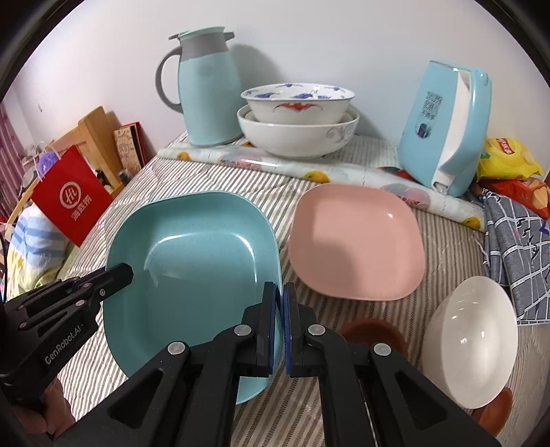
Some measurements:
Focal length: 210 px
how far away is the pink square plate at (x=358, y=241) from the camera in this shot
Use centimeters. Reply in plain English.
In this image, the depth of the pink square plate at (x=358, y=241) is roughly 23.3 cm.
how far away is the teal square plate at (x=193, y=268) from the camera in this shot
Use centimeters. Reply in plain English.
In this image, the depth of the teal square plate at (x=193, y=268) is roughly 15.8 cm.
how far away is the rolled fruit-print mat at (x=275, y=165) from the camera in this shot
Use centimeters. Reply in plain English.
In this image, the depth of the rolled fruit-print mat at (x=275, y=165) is roughly 29.3 cm.
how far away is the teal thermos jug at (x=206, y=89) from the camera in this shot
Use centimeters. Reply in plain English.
In this image, the depth of the teal thermos jug at (x=206, y=89) is roughly 29.0 cm.
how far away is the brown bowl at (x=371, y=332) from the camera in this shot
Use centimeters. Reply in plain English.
In this image, the depth of the brown bowl at (x=371, y=332) is roughly 15.2 cm.
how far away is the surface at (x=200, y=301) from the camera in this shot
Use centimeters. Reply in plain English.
In this image, the depth of the surface at (x=200, y=301) is roughly 14.7 cm.
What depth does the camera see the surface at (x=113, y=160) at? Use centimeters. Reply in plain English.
From where the picture was taken, the surface at (x=113, y=160) is about 61.7 cm away.
